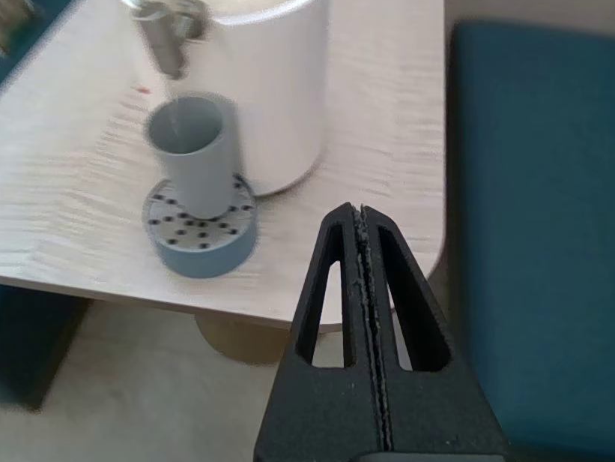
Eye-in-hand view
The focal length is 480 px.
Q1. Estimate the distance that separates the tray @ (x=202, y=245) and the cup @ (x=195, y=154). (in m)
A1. Approximately 0.109 m.

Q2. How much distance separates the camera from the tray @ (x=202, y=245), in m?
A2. Approximately 0.503 m.

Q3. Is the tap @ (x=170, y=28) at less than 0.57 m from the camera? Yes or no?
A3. Yes.

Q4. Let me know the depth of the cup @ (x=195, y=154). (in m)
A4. Approximately 0.436 m.

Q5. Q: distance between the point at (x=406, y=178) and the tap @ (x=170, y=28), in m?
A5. Approximately 0.346 m.

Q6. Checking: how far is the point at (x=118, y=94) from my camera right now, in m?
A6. Approximately 0.721 m.

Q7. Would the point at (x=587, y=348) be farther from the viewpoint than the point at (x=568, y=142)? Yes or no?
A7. No.

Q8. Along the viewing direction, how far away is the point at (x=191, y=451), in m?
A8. Approximately 1.117 m.

